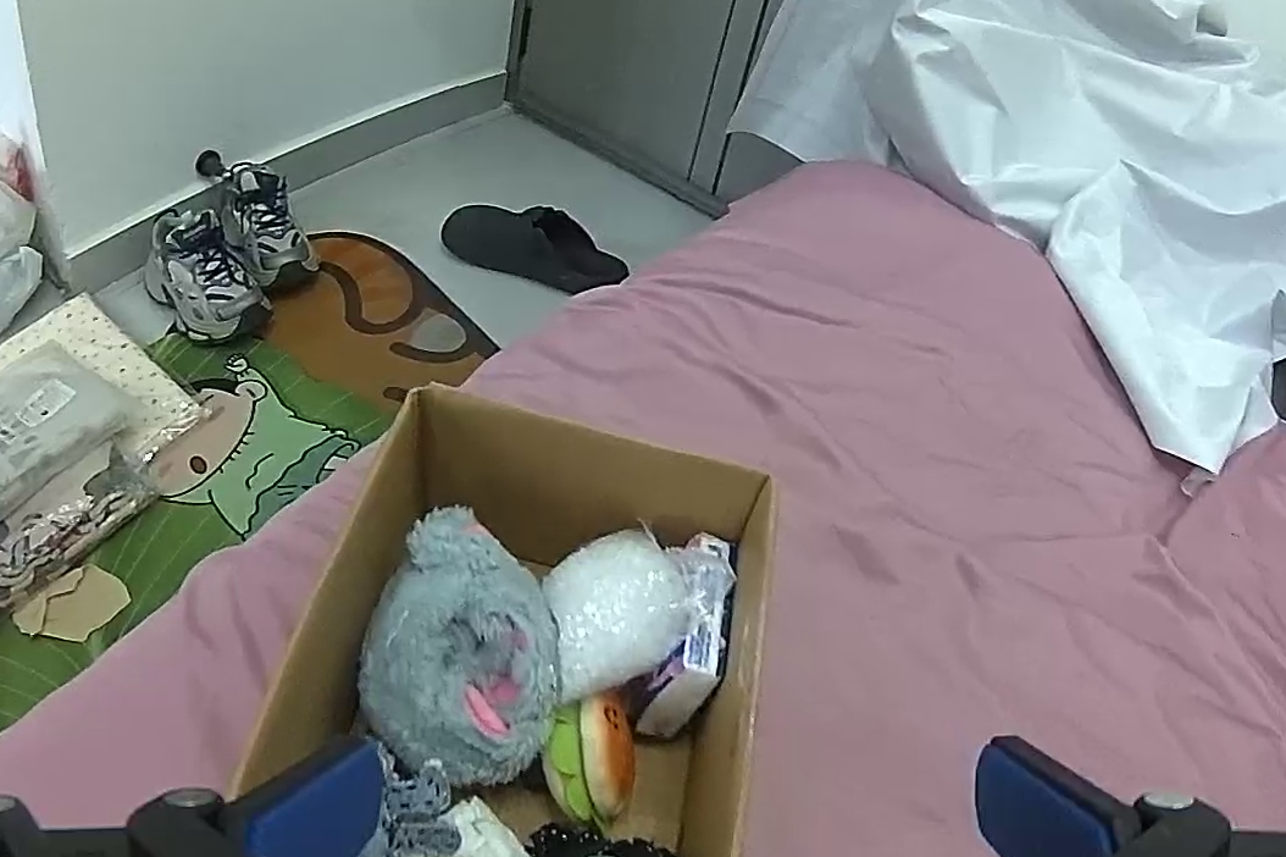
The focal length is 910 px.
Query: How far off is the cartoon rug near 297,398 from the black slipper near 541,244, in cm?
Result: 41.9 cm
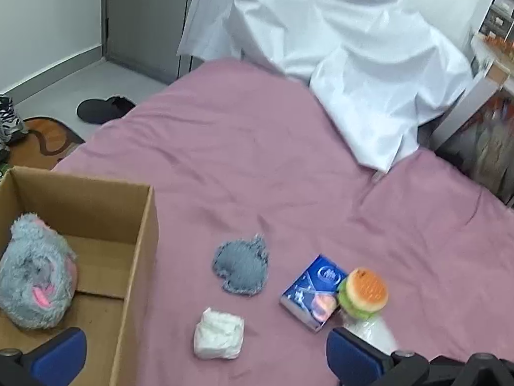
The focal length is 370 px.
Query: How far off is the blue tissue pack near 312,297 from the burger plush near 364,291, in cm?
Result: 5.5 cm
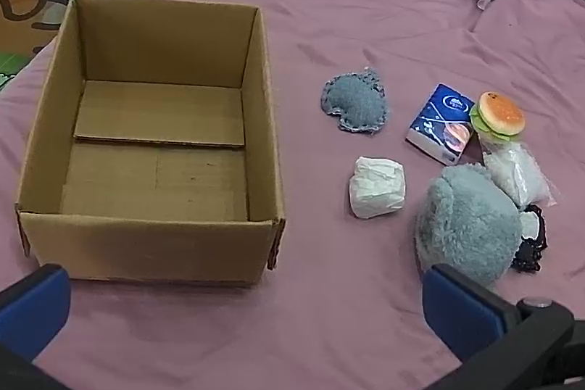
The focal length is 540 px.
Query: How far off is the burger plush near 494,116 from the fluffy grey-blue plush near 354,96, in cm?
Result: 12.9 cm
